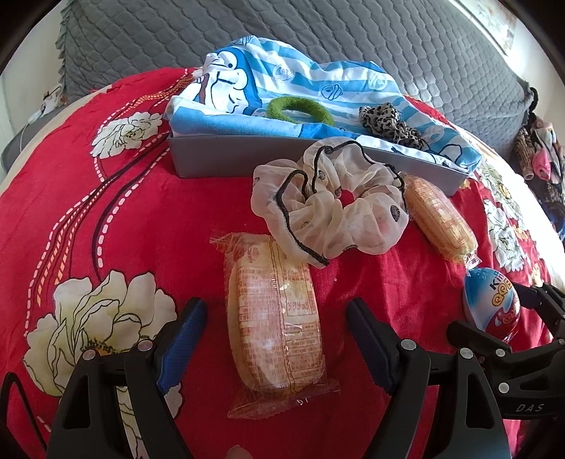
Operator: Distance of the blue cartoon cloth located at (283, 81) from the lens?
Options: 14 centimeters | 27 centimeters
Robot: 27 centimeters
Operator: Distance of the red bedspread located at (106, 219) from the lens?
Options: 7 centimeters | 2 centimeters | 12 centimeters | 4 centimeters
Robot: 12 centimeters
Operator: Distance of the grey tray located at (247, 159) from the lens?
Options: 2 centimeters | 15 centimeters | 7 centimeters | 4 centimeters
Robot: 15 centimeters
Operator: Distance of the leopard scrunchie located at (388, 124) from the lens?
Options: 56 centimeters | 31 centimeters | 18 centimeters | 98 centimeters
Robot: 18 centimeters
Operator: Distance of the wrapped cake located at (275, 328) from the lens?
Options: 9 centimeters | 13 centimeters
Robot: 9 centimeters
